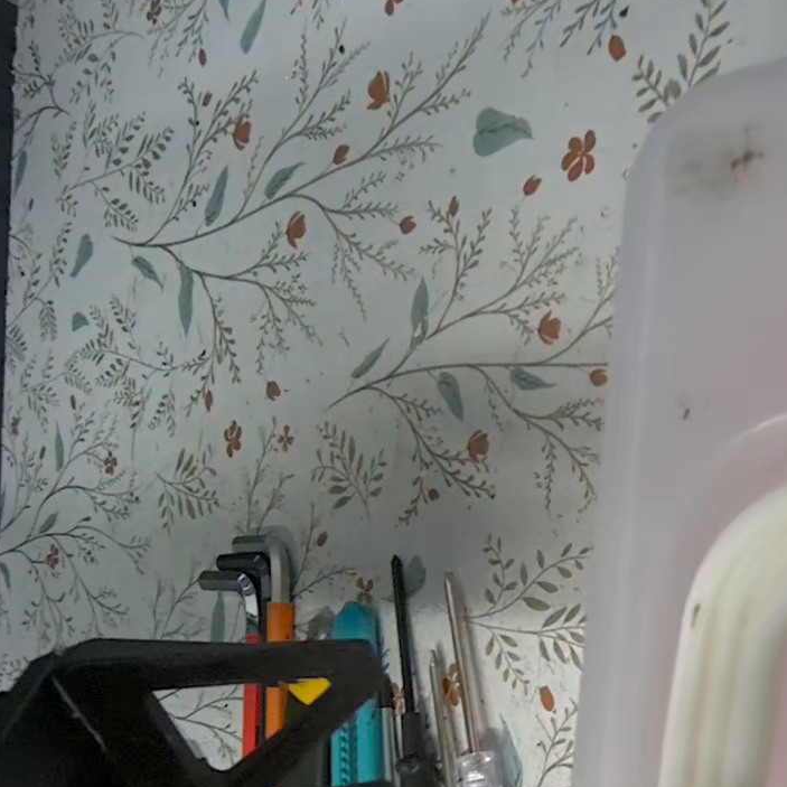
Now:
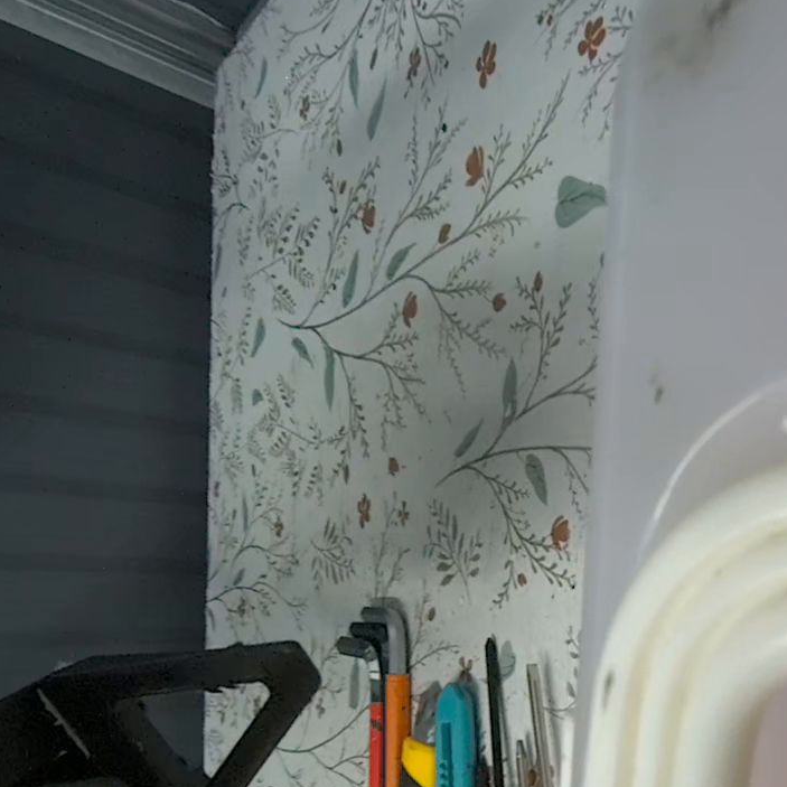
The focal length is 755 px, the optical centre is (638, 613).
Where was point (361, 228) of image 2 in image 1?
[231, 144]
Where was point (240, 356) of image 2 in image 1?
[53, 276]
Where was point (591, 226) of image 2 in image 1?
[513, 156]
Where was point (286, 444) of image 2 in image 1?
[121, 372]
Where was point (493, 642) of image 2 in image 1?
[399, 559]
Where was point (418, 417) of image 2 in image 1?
[305, 338]
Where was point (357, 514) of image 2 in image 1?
[224, 442]
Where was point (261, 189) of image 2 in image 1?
[89, 93]
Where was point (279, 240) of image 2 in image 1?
[114, 150]
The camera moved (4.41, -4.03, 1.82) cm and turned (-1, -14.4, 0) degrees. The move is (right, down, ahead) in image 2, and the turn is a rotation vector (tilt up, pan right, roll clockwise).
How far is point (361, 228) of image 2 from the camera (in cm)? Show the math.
In image 1: (231, 144)
Lens distortion: small, but non-square pixels can throw off triangulation
Depth by eye ≈ 42.2 cm
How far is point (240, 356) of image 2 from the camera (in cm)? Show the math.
In image 1: (53, 276)
Lens distortion: small, but non-square pixels can throw off triangulation
Depth by eye ≈ 56.3 cm
